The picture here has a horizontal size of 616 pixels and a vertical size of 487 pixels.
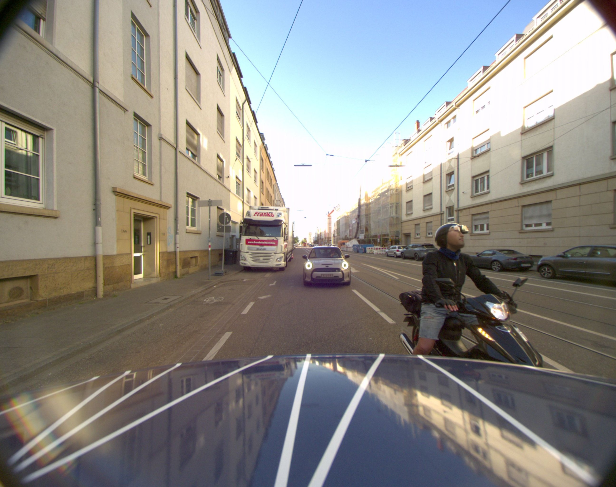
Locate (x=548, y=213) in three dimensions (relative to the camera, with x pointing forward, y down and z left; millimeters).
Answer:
(12972, -1924, -14377)

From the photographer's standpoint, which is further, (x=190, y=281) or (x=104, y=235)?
(x=190, y=281)

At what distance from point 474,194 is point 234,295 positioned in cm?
2089

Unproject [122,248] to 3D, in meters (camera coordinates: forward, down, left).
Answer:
(6.40, 0.07, 5.52)

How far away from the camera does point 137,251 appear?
813 centimetres

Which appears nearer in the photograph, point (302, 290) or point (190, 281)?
point (302, 290)

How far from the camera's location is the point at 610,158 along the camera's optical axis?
1027 centimetres

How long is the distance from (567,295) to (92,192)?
46.0 ft

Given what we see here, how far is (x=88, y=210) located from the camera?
17.7ft

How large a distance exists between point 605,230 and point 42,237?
20.7 m

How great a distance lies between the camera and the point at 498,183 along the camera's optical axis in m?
16.0

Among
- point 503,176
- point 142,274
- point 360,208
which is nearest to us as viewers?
point 142,274

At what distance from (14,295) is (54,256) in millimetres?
921

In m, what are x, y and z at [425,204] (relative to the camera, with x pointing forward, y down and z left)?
(25.58, -4.91, -13.81)

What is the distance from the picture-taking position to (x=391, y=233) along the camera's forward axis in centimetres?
3092

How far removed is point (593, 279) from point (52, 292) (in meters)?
16.4

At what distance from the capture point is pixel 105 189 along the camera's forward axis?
588 centimetres

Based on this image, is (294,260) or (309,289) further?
(294,260)

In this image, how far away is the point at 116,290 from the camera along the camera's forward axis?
6.16 metres

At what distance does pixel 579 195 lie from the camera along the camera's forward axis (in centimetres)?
1138

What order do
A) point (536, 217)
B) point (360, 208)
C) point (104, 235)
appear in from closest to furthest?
1. point (104, 235)
2. point (536, 217)
3. point (360, 208)

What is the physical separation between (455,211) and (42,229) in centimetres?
2517

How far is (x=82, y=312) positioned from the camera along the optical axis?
4945mm
